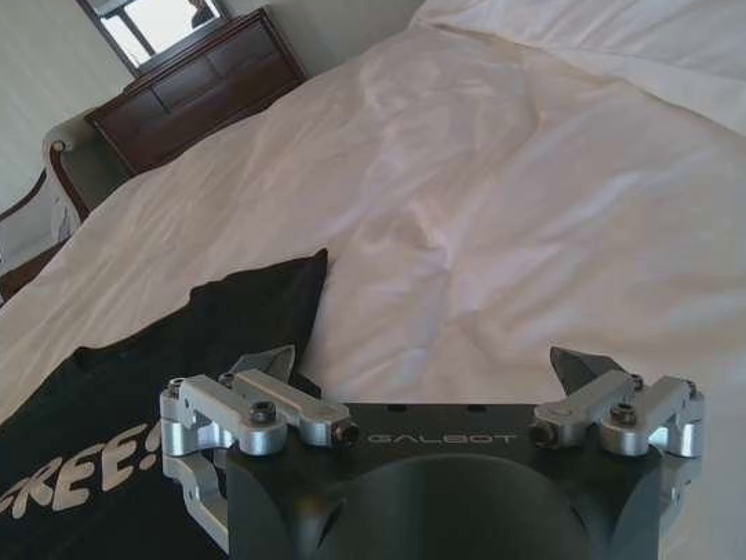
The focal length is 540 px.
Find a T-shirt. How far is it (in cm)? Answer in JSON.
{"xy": [65, 483], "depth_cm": 44.3}
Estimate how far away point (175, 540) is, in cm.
33.4
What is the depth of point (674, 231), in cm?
33.6
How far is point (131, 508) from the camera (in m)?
0.381
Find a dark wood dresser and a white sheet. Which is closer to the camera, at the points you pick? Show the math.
Dark wood dresser: pixel (240, 69), depth ≈ 299.3 cm
White sheet: pixel (509, 202), depth ≈ 45.8 cm
Depths: 45.8 < 299.3
Closer: white sheet
